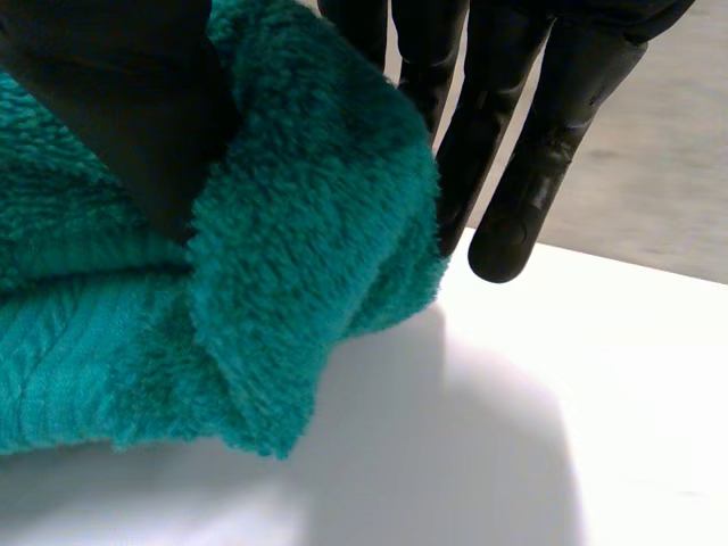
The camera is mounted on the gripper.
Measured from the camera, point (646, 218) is 478 mm away.
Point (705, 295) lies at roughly 406 mm from the camera.
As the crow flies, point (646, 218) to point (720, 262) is 87 mm.
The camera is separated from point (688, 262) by 477 mm.
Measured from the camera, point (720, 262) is 468 mm away.
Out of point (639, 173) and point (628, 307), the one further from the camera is point (639, 173).
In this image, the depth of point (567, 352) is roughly 233 mm.
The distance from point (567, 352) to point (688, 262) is 350 mm.
